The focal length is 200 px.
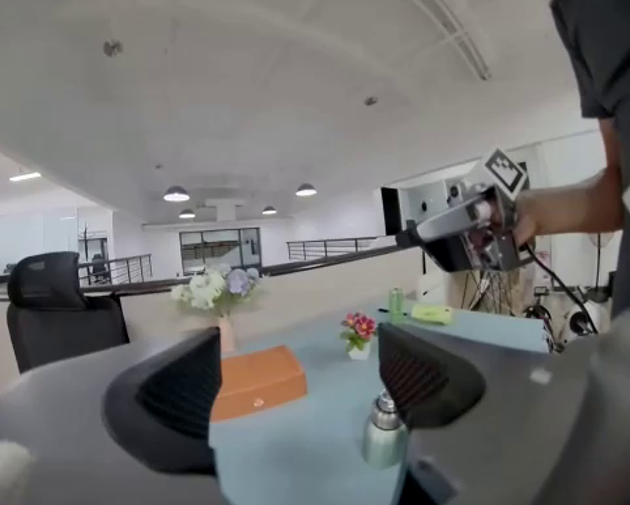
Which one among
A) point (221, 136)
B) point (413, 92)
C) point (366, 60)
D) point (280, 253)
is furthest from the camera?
point (280, 253)

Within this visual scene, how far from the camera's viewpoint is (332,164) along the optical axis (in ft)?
15.963

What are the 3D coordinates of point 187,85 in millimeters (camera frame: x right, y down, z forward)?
(-1723, -2289, 1811)

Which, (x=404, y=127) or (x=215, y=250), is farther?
(x=215, y=250)

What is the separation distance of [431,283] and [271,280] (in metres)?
0.986

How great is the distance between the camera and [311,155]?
169.64 inches

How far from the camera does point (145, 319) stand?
534 mm

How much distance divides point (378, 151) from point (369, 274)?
4.060m

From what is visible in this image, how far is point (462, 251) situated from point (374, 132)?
14.425 feet

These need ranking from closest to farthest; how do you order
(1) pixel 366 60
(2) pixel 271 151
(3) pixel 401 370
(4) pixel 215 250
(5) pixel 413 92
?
1. (3) pixel 401 370
2. (1) pixel 366 60
3. (5) pixel 413 92
4. (2) pixel 271 151
5. (4) pixel 215 250

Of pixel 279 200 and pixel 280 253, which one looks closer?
pixel 279 200

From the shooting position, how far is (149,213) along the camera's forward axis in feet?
15.972

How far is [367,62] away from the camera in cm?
197.3

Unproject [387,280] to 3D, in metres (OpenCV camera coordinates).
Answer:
(0.449, 0.177, 1.197)

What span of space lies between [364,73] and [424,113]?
61.65 inches

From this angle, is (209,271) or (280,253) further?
(280,253)

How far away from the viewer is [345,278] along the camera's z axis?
1.009 meters

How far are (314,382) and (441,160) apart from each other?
4.211 metres

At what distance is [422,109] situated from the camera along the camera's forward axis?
2.925 metres

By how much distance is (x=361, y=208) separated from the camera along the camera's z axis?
16.813ft

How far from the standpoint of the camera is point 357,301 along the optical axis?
1.060 metres

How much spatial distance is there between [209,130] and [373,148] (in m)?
3.516

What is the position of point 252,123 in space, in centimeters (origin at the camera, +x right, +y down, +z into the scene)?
(-108.1, -230.2, 295.9)
